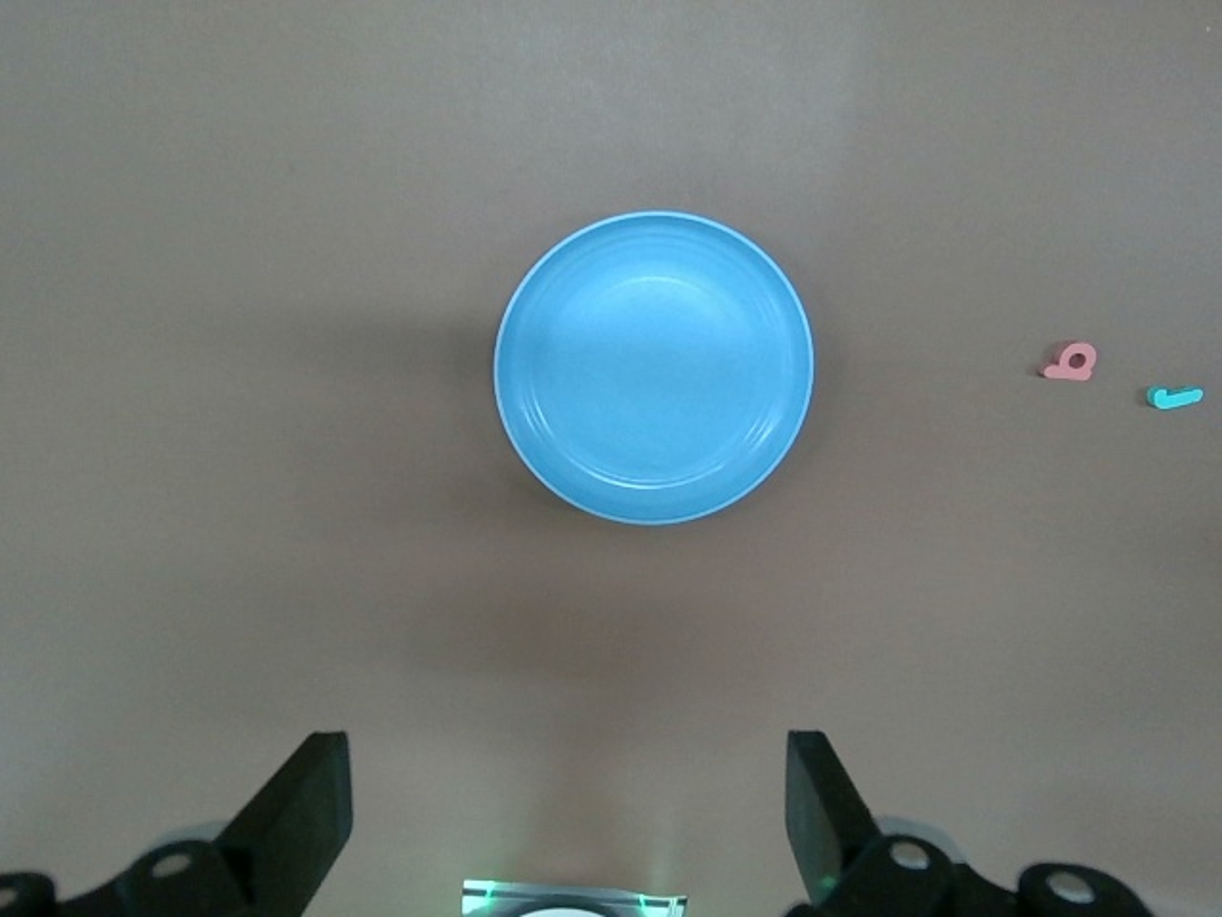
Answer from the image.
Determine whether the blue plate is wider than 100 mm.
yep

